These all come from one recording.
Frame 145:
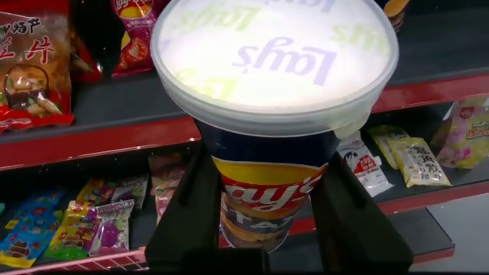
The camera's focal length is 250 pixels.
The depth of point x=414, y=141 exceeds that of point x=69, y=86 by 40.6 cm.
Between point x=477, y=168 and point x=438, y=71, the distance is 60.4 cm.
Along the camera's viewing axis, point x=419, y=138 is 84.8 cm out.
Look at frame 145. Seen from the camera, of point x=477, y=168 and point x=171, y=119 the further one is point x=477, y=168.
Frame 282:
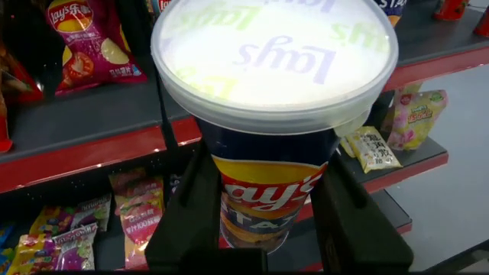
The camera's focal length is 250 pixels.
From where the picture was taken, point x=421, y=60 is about 47.2 cm away.
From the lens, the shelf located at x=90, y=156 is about 35.3 cm away.
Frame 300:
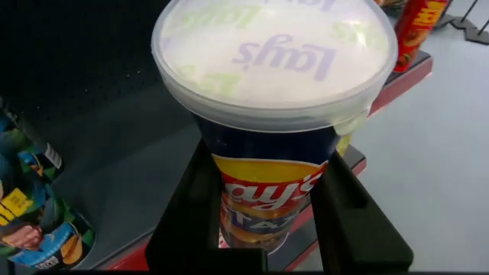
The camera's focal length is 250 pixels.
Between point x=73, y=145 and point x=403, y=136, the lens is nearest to point x=73, y=145.
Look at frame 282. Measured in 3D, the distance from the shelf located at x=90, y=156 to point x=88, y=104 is 13.2 cm.
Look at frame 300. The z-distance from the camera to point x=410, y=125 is 174.8 cm.
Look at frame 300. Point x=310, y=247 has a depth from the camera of 106.6 cm.
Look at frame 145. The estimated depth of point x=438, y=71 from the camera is 41.4 cm.
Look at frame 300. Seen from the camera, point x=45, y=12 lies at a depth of 34.5 cm.
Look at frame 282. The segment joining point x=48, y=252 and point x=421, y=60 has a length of 99.0 cm.
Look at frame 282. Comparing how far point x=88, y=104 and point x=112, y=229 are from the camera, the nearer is point x=88, y=104.
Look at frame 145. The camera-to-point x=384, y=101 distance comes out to 40.2 cm.
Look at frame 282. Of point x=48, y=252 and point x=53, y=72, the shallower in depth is point x=53, y=72.
